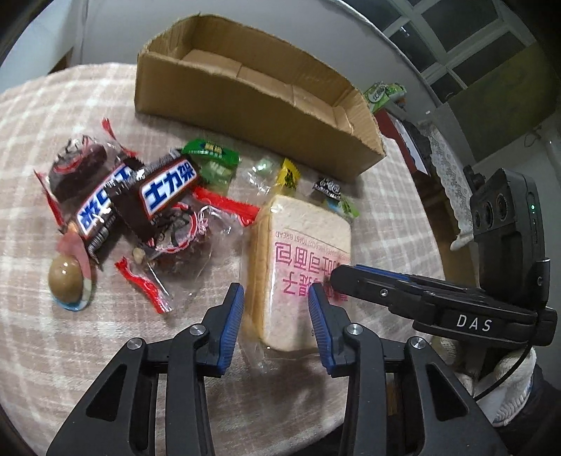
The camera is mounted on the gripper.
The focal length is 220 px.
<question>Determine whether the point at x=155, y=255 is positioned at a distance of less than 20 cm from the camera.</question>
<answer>Yes.</answer>
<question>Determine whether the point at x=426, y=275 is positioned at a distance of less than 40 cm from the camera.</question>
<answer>Yes.</answer>
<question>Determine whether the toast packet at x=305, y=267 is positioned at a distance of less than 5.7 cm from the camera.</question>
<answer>No.</answer>
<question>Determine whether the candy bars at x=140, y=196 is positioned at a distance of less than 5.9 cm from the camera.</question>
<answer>No.</answer>
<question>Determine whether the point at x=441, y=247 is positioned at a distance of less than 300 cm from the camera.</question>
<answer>Yes.</answer>
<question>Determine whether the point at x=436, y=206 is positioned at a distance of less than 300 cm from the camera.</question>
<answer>Yes.</answer>
